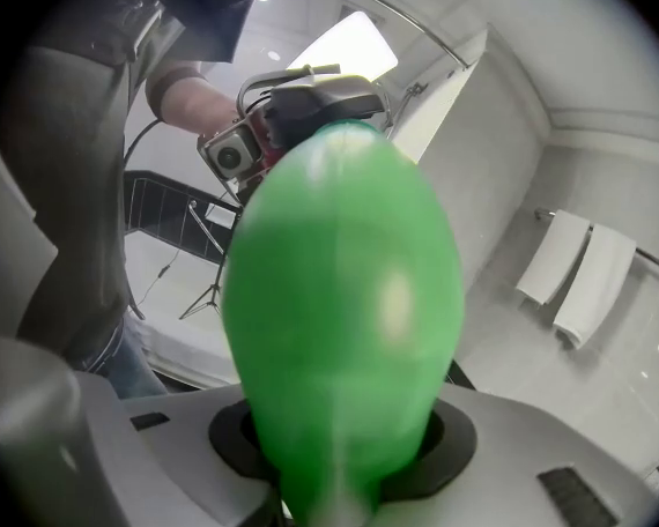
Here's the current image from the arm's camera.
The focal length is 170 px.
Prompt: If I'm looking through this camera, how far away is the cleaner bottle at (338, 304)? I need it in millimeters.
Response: about 44 millimeters

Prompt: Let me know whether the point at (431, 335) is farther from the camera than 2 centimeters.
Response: yes

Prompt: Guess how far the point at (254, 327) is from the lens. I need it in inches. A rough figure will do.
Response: about 2 inches

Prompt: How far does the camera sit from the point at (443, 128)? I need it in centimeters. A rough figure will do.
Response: about 42 centimeters

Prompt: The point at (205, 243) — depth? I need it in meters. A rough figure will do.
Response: about 1.22 meters

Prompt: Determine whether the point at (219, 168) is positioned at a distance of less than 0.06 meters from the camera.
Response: no

